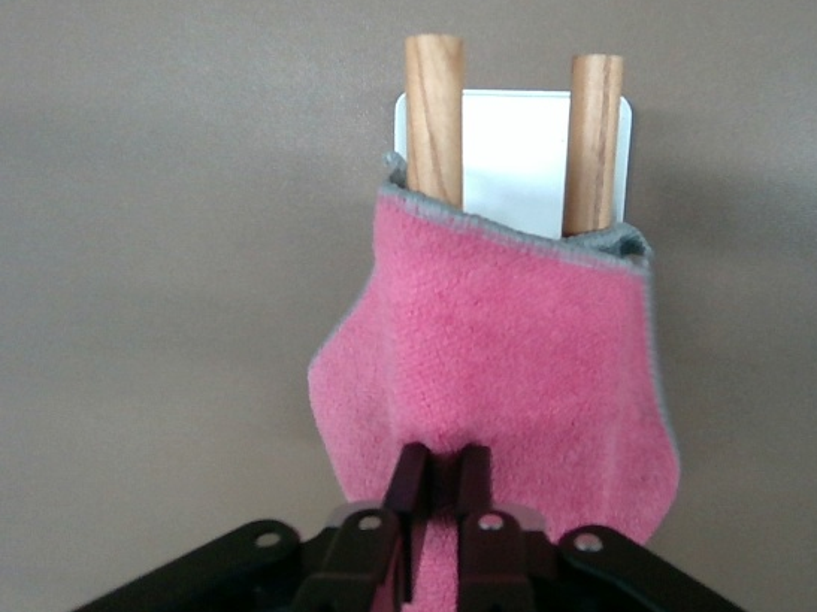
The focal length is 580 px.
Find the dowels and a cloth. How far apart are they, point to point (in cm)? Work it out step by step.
Dowels: at (435, 97), depth ≈ 14.2 cm
Cloth: at (508, 351), depth ≈ 15.7 cm
Difference across the image ≈ 6.7 cm
Depth difference = 15.7 - 14.2 = 1.5 cm
Straight-line distance = √(difference across the image² + depth difference²) = √(6.7² + 1.5²) = 6.9 cm
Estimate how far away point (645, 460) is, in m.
0.180
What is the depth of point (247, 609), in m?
0.106
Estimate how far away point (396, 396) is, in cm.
16.1
